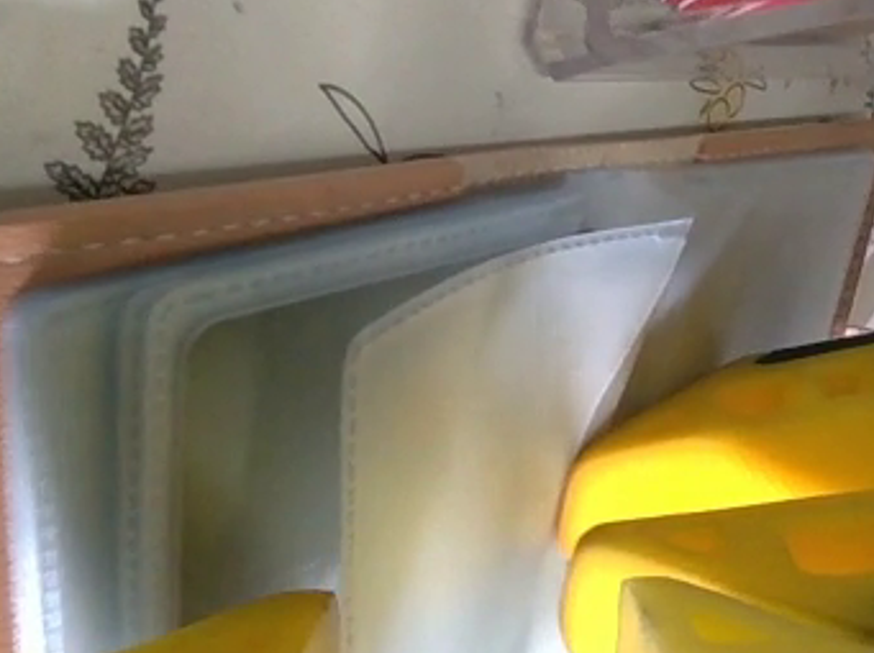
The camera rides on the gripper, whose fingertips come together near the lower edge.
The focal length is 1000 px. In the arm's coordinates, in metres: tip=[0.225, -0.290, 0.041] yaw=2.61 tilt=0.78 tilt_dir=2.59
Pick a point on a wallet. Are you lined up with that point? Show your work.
Wallet: at (126, 418)
Spot straight below the gripper: (342, 527)
Offset right in the picture ≈ -0.021 m
Offset up in the picture ≈ 0.025 m
Picture right, in the arm's axes = (cos(yaw), sin(yaw)) = (cos(2.61), sin(2.61)) = (-0.862, 0.507)
Picture up, in the arm's axes = (-sin(yaw), cos(yaw)) = (-0.507, -0.862)
Move = offset right × picture right + offset up × picture up = -0.021 × (-0.862, 0.507) + 0.025 × (-0.507, -0.862) = (0.005, -0.032) m
Goal = tip + move = (0.225, -0.290) + (0.005, -0.032) = (0.230, -0.322) m
Distance to move = √(0.005² + (-0.032)²) = 0.032 m
Lined up (within 0.02 m)? 0.032 ≥ 0.02, so no
